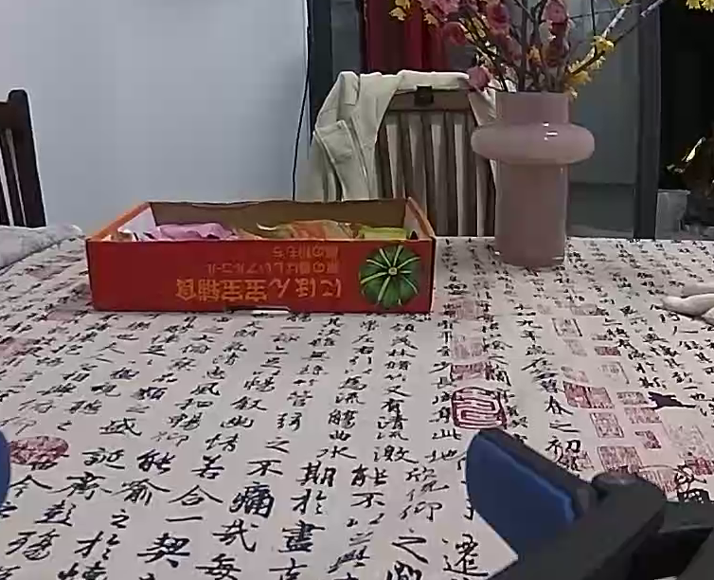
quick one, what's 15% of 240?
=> 36
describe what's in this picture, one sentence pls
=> A table covered in a cloth printed with Chinese calligraphy holds an open red box of packets and a pink vase of flowers, with chairs behind it and gripper parts in the foreground.
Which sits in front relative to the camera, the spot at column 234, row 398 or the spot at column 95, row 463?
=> Pretty sure it's the spot at column 95, row 463.
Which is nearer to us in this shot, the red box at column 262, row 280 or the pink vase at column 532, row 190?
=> It looks like the red box is nearer.
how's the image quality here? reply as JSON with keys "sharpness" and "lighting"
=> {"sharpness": "somewhat soft and grainy", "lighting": "indoor, adequate on the table, dark at the back right"}
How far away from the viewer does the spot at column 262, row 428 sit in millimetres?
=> I'd say 433 millimetres.
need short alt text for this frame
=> Red box and pink flower vase on a calligraphy-print tablecloth.
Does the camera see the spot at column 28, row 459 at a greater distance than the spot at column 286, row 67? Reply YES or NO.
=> NO
